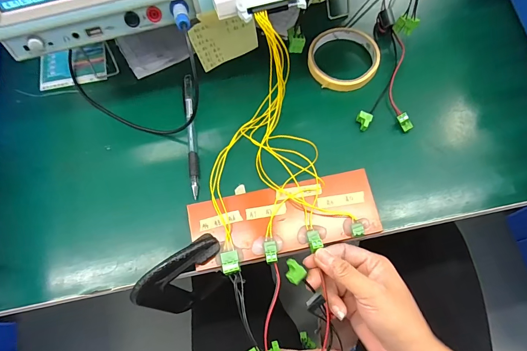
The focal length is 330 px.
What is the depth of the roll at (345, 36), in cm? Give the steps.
Edge pixels: (307, 59), (380, 59)
True size parallel to the image plane ≈ 9.2 cm
Size in pixels = 380 - 307 = 73 px
Distance = focal length * true size / size in pixels = 330 * 9.2 / 73 = 41.6 cm
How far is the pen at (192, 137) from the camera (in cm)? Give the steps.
Edge pixels: (187, 74), (196, 200)
True size parallel to the image plane ≈ 14.8 cm
Size in pixels = sqrt((196 - 187)^2 + (200 - 74)^2) = 126 px
Distance = focal length * true size / size in pixels = 330 * 14.8 / 126 = 38.8 cm
